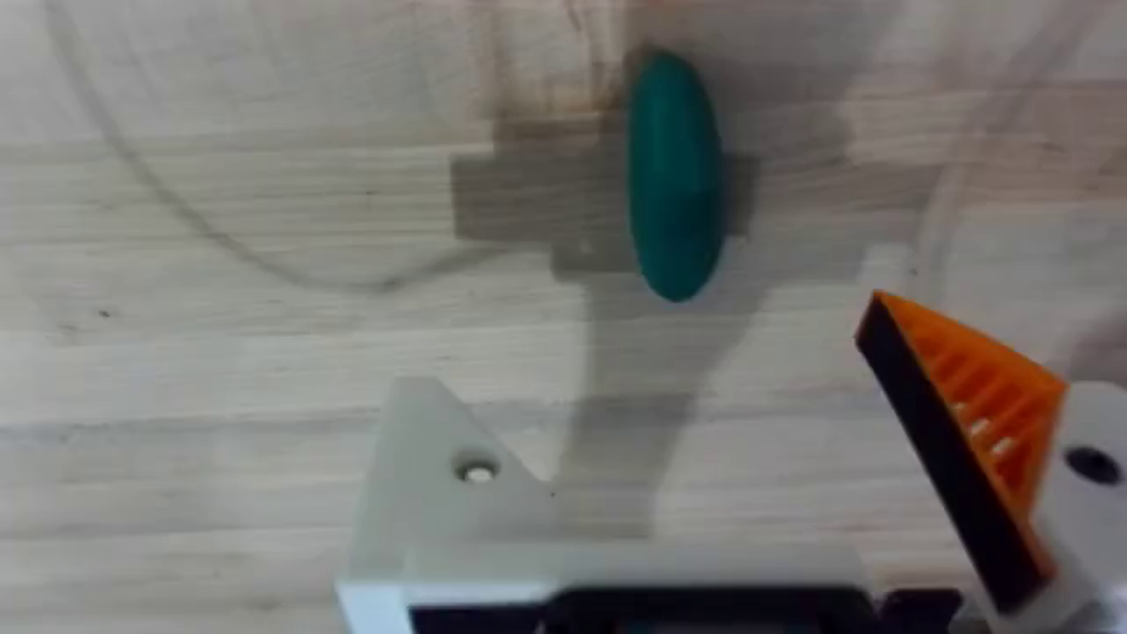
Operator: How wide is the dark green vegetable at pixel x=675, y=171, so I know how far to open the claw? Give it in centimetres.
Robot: About 3.3 centimetres, judging by the image.
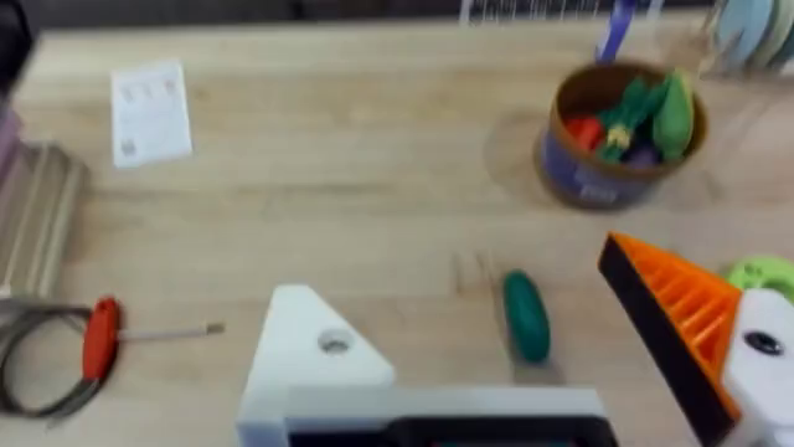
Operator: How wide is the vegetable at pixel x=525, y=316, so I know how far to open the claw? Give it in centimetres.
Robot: About 3.6 centimetres, judging by the image.
